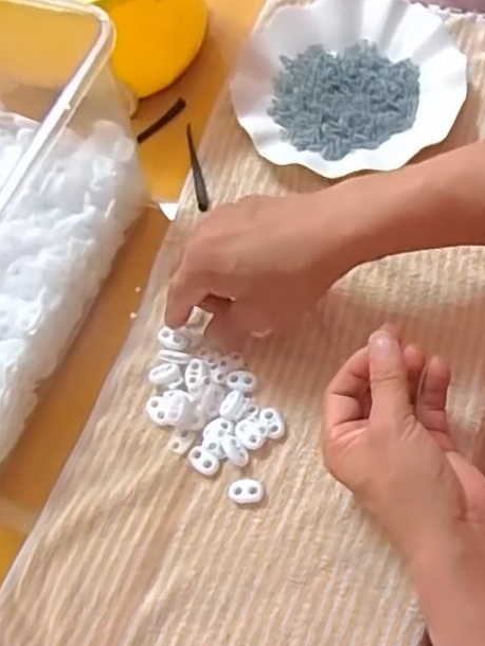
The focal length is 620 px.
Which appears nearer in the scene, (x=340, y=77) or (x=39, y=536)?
(x=39, y=536)

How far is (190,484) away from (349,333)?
15.1 centimetres

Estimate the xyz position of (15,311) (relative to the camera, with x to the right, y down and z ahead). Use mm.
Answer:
(-142, -1, 456)

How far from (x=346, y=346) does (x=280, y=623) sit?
188 mm

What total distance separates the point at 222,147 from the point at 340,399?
266 mm

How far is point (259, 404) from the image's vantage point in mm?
433

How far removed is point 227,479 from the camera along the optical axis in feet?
1.362

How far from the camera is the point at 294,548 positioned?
0.384 metres

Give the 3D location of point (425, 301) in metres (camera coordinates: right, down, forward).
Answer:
(0.135, -0.014, 0.444)

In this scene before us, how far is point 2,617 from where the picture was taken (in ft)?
1.332

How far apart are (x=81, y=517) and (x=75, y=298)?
0.494ft

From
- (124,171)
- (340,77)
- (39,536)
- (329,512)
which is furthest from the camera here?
(340,77)

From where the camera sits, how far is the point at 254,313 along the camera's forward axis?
41.2 centimetres

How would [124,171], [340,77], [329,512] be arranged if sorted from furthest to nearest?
[340,77] > [124,171] > [329,512]

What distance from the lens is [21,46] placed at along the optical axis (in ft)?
1.990

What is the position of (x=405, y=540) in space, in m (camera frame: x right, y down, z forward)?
(0.086, 0.117, 0.307)

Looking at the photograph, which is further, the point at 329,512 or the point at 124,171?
the point at 124,171

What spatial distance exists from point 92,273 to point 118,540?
0.188 metres

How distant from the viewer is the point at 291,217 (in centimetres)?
38.8

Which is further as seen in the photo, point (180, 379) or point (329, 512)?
point (180, 379)

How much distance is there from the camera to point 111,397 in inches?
18.36

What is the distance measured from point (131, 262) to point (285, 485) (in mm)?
259

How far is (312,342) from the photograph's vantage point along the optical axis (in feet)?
1.432
